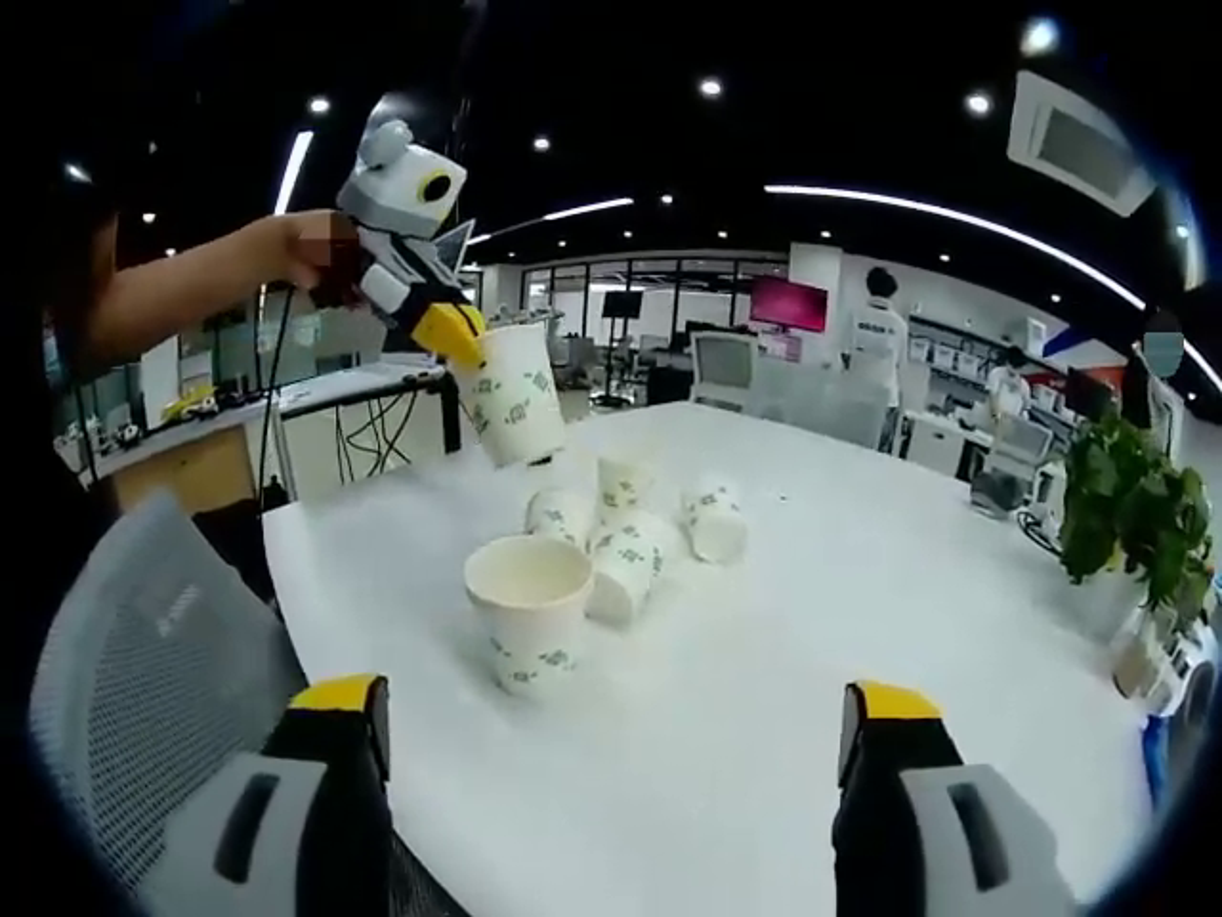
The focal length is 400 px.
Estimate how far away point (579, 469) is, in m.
0.633
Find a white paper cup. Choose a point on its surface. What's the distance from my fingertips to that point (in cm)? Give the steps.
Where the fingertips would meet: pixel (645, 655), depth ≈ 12.8 cm
White paper cup: pixel (558, 514), depth ≈ 34.4 cm
Forward = object depth − fingertip depth = 34.4 − 12.8 = 21.6 cm
Right of the fingertips ≈ -5.7 cm
Down from the fingertips ≈ -3.5 cm
Distance = √(forward² + right² + down²) = √(21.6² + (-5.7)² + (-3.5)²) = 22.6 cm
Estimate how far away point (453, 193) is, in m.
0.213
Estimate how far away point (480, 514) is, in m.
0.470
